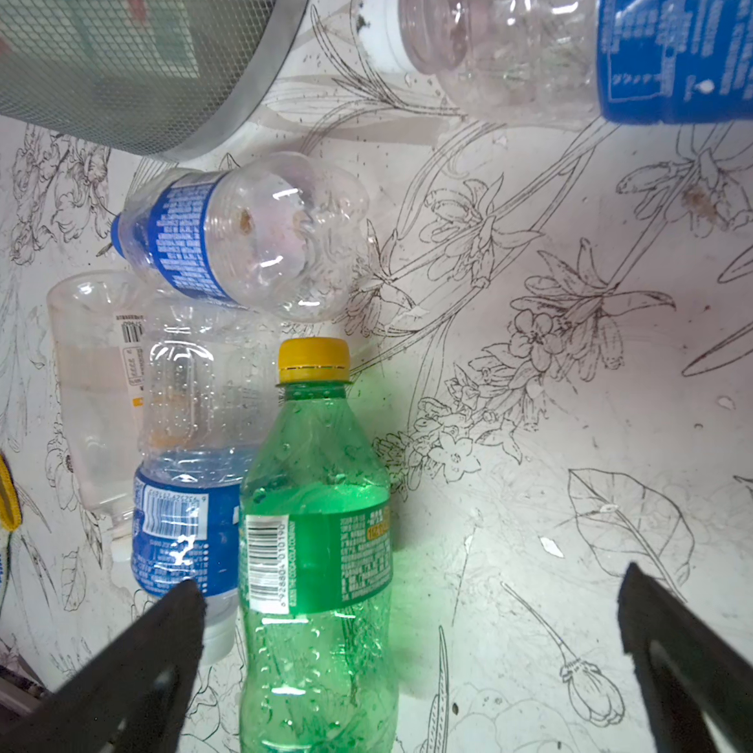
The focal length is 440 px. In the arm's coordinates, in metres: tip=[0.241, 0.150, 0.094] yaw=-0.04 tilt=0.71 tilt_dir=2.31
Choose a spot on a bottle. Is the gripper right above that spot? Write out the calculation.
Bottle: pixel (317, 549)
Where the gripper would land: (530, 502)
Error right in the image ~ -0.064 m
Error up in the image ~ -0.014 m
Image right, in the arm's axes = (cos(yaw), sin(yaw)) = (cos(-0.04), sin(-0.04)) = (0.999, -0.040)
Image up, in the arm's axes = (-sin(yaw), cos(yaw)) = (0.040, 0.999)
Move = error right * image right + error up * image up = -0.064 * (0.999, -0.040) + (-0.014) * (0.040, 0.999) = (-0.064, -0.011) m
Target = tip + move = (0.241, 0.150) + (-0.064, -0.011) = (0.177, 0.139) m
Length of the move = sqrt((-0.064)**2 + (-0.011)**2) = 0.065 m
Lined up (within 0.02 m)? 0.065 >= 0.02, so no
